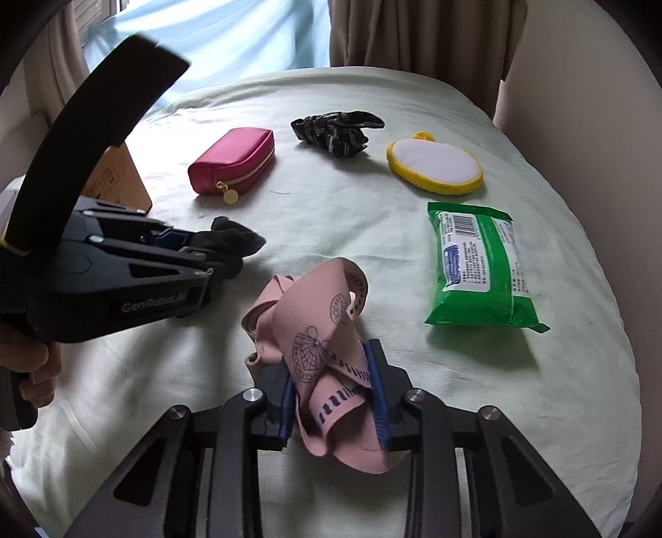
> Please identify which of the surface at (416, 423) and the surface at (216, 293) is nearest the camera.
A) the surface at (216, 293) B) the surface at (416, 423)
B) the surface at (416, 423)
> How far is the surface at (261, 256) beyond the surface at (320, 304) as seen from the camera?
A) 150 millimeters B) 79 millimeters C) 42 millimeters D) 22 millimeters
B) 79 millimeters
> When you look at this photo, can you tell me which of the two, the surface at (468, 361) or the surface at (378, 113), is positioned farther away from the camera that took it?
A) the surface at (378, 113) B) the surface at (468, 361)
A) the surface at (378, 113)
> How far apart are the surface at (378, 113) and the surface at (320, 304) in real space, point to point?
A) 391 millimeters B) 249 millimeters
A) 391 millimeters
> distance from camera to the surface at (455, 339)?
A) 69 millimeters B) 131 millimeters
B) 131 millimeters
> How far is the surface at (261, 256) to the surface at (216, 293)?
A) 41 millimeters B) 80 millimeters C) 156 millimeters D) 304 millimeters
A) 41 millimeters
